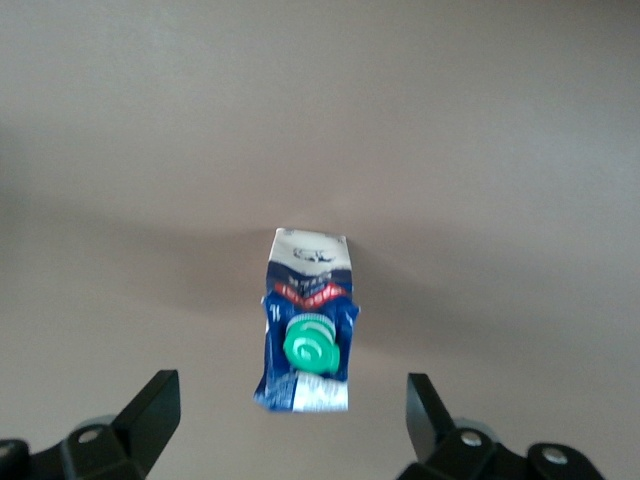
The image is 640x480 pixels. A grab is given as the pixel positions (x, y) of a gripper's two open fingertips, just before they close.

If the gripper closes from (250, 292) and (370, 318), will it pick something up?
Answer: Yes

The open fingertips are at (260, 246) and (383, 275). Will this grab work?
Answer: No

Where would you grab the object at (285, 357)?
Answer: [[250, 331], [362, 348]]

